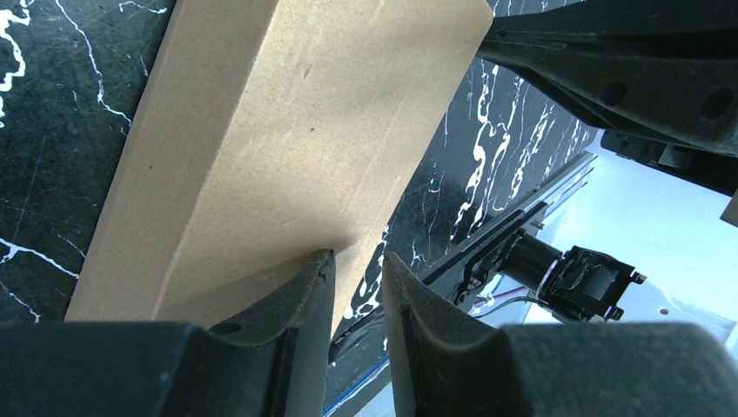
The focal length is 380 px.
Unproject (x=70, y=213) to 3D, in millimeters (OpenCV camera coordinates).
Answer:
(-96, 0, 122)

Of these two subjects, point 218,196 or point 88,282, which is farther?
point 88,282

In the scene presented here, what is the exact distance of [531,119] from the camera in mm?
370

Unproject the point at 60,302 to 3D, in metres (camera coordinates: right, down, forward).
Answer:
(-0.108, 0.033, 0.133)

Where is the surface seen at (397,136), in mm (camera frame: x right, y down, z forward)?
(13, -28, 141)

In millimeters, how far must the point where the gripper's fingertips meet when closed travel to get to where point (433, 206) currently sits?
169

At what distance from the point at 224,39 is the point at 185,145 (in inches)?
1.14

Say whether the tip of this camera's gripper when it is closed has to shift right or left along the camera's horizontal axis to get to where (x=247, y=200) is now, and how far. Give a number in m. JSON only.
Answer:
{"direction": "left", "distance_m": 0.030}

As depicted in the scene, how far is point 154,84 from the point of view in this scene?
0.11m

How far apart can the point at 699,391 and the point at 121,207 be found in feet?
0.44

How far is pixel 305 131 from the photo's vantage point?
0.11 metres

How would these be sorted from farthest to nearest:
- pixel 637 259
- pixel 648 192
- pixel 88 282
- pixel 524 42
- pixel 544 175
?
pixel 637 259
pixel 648 192
pixel 544 175
pixel 524 42
pixel 88 282

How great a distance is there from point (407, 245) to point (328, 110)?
20.8 cm

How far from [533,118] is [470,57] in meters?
0.26

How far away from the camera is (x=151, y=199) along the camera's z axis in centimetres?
10.5

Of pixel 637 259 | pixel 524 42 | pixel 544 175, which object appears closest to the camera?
pixel 524 42

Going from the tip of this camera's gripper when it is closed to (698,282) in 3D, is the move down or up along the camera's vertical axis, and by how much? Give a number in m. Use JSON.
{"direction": "down", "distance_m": 0.099}

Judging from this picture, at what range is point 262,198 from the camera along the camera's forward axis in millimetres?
108

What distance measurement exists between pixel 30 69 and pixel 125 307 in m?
0.07

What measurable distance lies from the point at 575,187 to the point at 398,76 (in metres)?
0.63

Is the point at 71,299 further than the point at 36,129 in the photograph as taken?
Yes

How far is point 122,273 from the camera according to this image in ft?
0.37

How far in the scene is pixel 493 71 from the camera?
0.900 feet

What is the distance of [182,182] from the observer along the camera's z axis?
9.8 centimetres

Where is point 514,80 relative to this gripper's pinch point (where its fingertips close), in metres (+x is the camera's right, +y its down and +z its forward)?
(0.127, -0.126, 0.157)

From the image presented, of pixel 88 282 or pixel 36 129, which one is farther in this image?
pixel 88 282

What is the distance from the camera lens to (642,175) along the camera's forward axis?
610 mm
